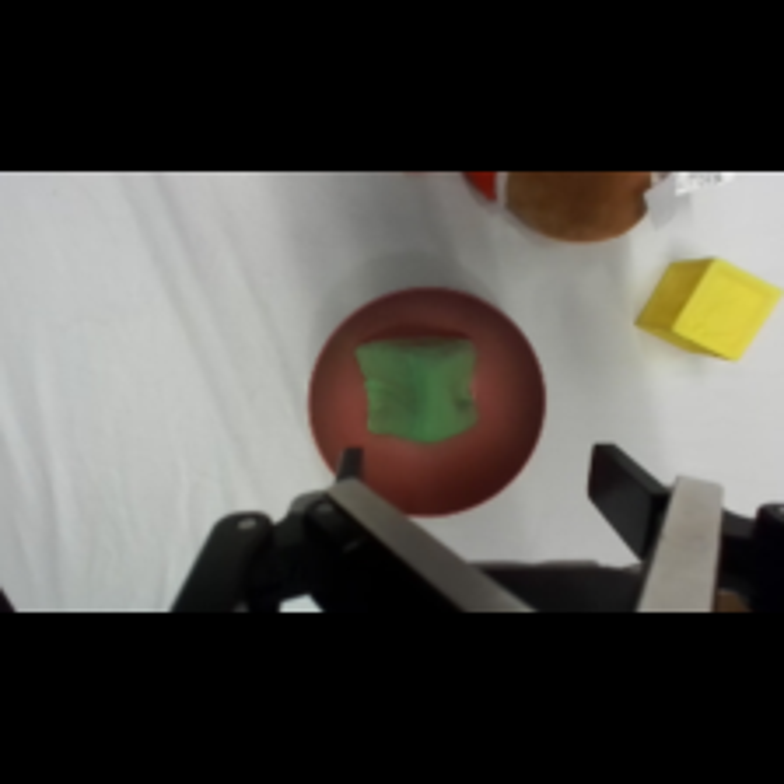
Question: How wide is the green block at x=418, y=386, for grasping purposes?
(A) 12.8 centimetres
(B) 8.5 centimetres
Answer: (B) 8.5 centimetres

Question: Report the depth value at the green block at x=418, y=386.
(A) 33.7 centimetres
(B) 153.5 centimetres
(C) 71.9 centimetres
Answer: (A) 33.7 centimetres

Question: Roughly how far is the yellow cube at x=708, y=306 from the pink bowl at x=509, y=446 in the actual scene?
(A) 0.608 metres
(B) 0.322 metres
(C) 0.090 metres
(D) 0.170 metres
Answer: (D) 0.170 metres

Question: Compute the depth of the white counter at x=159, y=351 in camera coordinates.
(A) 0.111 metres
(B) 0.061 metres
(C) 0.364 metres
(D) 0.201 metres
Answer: (C) 0.364 metres

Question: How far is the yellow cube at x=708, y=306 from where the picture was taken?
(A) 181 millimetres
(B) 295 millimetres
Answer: (B) 295 millimetres

